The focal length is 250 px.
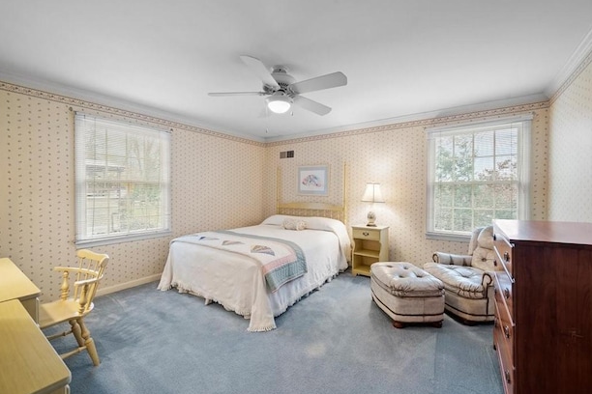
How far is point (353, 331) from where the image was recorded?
2.43m

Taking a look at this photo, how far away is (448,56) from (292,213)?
3.68 m

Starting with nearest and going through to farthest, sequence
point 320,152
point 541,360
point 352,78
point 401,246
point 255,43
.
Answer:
point 541,360
point 255,43
point 352,78
point 401,246
point 320,152

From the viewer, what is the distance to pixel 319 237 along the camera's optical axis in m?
3.83

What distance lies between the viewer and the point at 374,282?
2963 millimetres

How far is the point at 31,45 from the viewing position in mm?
2092

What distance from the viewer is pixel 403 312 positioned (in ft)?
8.16

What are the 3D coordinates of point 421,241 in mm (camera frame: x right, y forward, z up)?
(1902, 3894, -680)

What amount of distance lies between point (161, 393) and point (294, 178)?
400cm

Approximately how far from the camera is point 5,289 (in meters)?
1.53

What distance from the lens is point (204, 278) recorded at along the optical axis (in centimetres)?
302

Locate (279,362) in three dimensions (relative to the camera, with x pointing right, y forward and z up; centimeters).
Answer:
(-13, 199, -129)

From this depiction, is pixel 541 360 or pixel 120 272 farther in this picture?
pixel 120 272

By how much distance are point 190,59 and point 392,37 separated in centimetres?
175

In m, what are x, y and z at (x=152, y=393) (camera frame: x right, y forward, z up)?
(-0.94, 1.68, -1.29)

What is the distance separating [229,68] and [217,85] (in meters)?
0.46

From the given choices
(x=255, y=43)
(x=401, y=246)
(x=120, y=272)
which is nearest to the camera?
(x=255, y=43)

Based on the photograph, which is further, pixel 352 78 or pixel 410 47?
pixel 352 78

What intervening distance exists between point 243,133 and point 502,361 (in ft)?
15.5

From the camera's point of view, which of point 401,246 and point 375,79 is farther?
point 401,246

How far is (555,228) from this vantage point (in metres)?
1.58

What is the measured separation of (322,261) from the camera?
361 centimetres

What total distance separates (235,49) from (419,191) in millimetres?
3185
